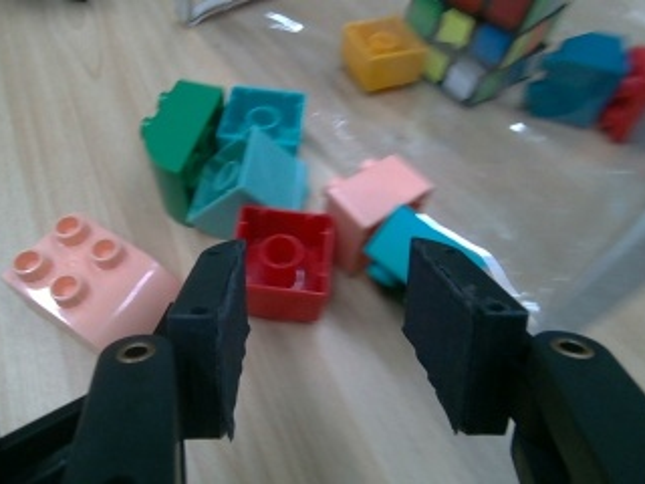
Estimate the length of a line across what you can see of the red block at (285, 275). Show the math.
Actual span: about 3.6 cm
Edge pixels: (285, 210), (285, 319)
Apparent span = 319 - 210 = 109 px
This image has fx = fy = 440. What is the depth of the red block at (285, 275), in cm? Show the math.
Distance = focal length * actual span / apparent span = 440 * 3.6 / 109 = 14.5 cm
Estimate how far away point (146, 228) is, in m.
0.17
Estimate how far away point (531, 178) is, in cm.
19.7
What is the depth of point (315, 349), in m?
0.15
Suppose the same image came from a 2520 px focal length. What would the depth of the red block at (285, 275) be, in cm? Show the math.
Distance = focal length * actual span / apparent span = 2520 * 3.6 / 109 = 83.2 cm
